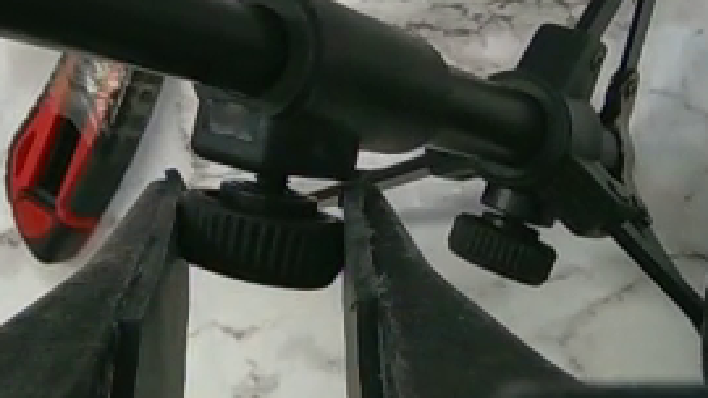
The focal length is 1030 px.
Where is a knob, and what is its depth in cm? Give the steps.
Location: (260, 236)
Edges: (251, 280), (267, 193)
Size in pixels = sqrt((267 - 251)^2 + (280 - 193)^2) = 88 px
Real size: about 1.1 cm
Distance from the camera = focal length * real size / size in pixels = 1030 * 1.1 / 88 = 12.9 cm
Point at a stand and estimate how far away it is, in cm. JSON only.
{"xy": [360, 85], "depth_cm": 12.7}
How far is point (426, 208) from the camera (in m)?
0.282
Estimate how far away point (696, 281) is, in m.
0.243
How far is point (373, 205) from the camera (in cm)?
13.3
